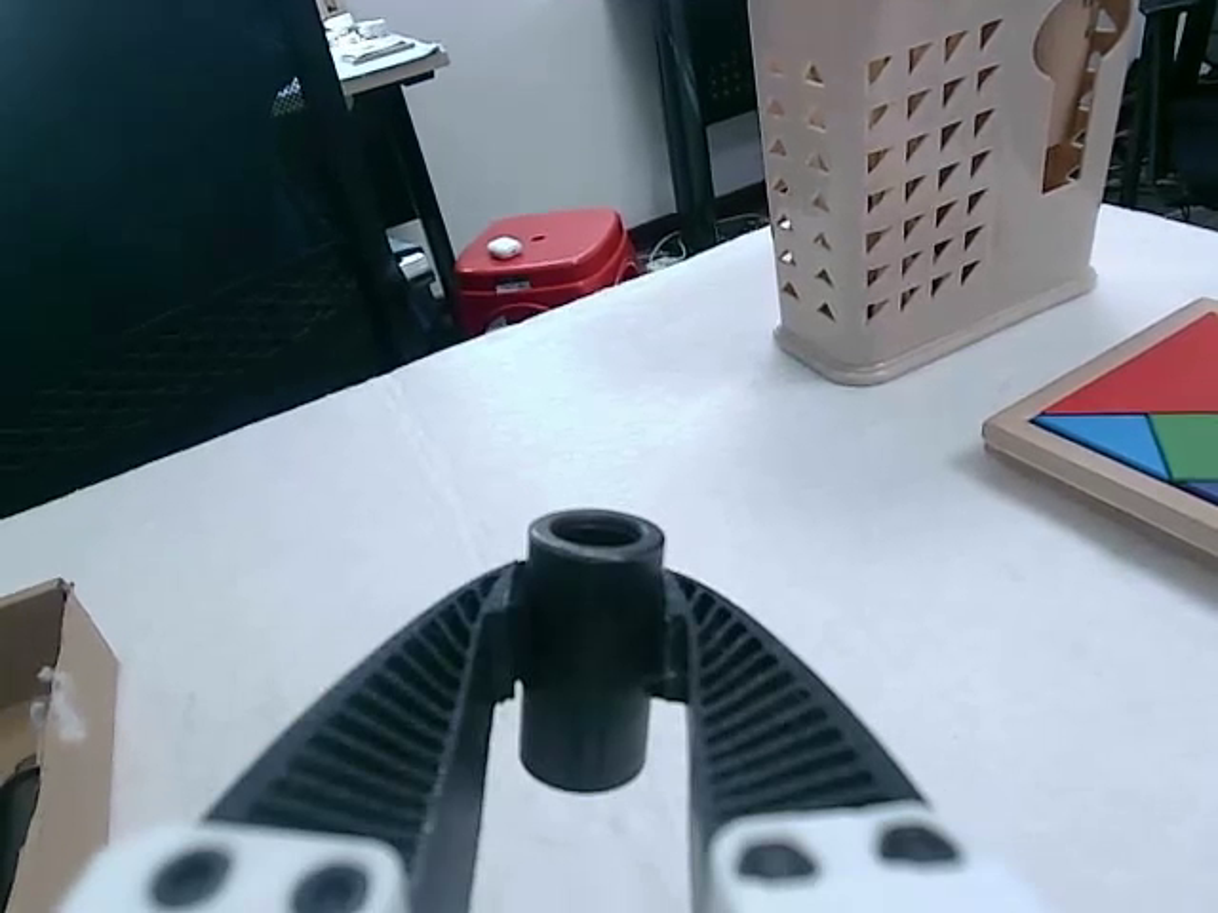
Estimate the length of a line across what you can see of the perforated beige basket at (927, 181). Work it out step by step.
Physical size ≈ 12.7 cm
Opposite edges: (769, 193), (1102, 193)
Size in the image = 1102 − 769 = 333 px
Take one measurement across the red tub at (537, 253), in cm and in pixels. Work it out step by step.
Physical size ≈ 25.0 cm
Opposite edges: (457, 286), (626, 234)
Size in the image = √((626 − 457)² + (286 − 234)²) = 177 px
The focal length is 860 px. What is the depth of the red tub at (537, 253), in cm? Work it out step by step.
Distance from the camera = focal length × physical size / size in the image = 860 × 25.0 / 177 = 121.5 cm
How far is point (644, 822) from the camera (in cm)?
21.0
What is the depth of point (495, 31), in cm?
145.6
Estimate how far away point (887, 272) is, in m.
0.306
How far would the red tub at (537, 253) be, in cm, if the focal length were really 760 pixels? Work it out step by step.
Distance from the camera = focal length × physical size / size in the image = 760 × 25.0 / 177 = 107.3 cm
